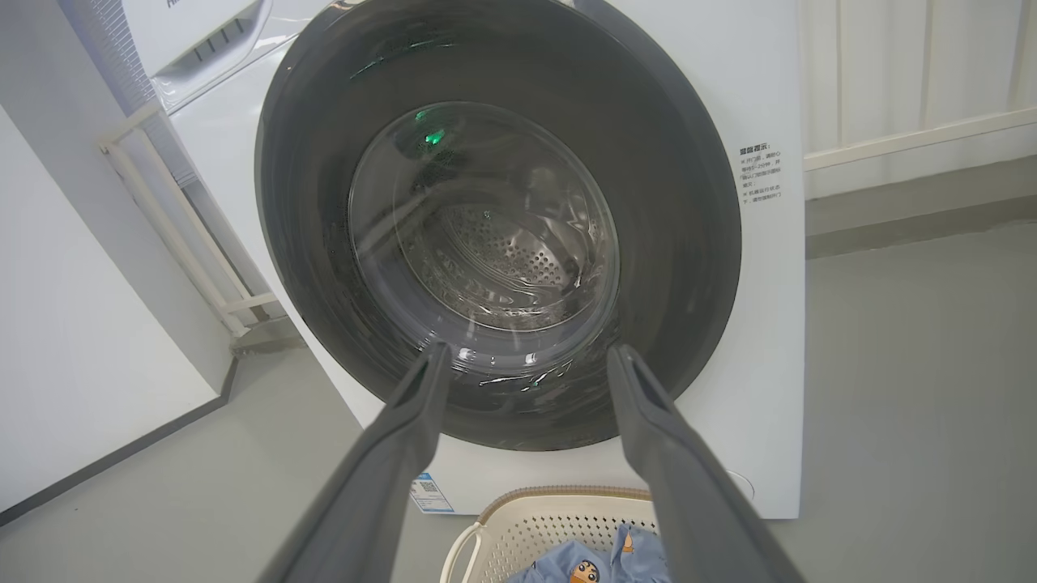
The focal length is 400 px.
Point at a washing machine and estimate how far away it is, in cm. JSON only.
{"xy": [498, 171], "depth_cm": 39.4}
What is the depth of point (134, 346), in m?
1.355
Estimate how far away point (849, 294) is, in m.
0.897
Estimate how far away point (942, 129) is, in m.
0.961
